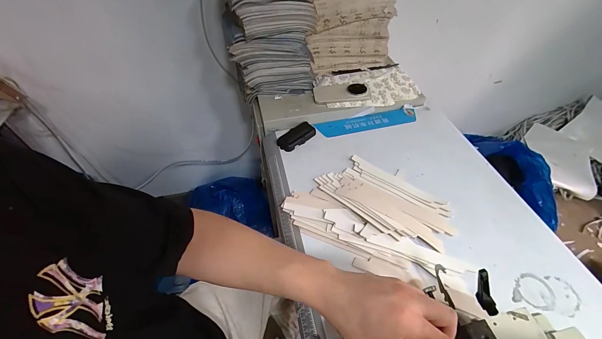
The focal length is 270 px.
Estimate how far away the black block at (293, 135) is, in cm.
72.6
